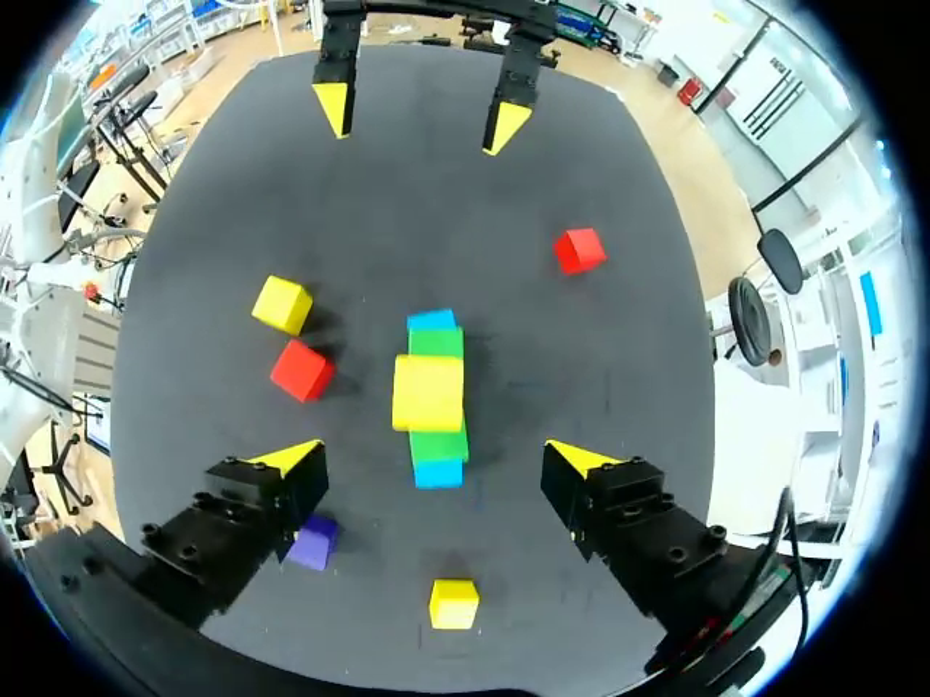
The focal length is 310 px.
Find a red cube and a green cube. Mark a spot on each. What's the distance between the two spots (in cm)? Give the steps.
Red cube: pixel (301, 373), depth ≈ 18.3 cm
Green cube: pixel (425, 341), depth ≈ 16.8 cm
Difference in the image plane ≈ 8.4 cm
Depth difference = 18.3 - 16.8 = 1.5 cm
Total distance = √(difference in the image plane² + depth difference²) = √(8.4² + 1.5²) = 8.5 cm
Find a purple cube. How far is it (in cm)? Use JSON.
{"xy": [314, 543], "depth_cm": 15.6}
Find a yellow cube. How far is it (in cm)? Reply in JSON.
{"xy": [282, 305], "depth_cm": 19.1}
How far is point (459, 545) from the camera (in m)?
0.195
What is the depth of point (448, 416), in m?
0.130
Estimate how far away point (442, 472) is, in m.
0.179
